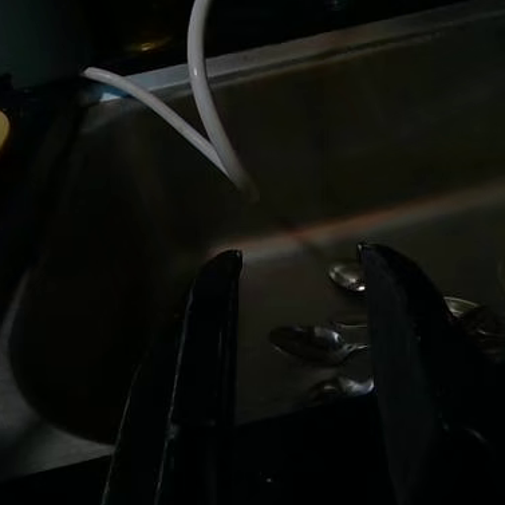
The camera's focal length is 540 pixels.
Input: How far does the utensil near column 315, row 343 extend at its longest (centimetres)? Tell me briefly.
Output: Around 7.1 centimetres, longest side.
Input: Can you tell whether the utensil near column 315, row 343 is broader than 1.5 centimetres? Write 1 for yes and 0 for no.
Output: 1
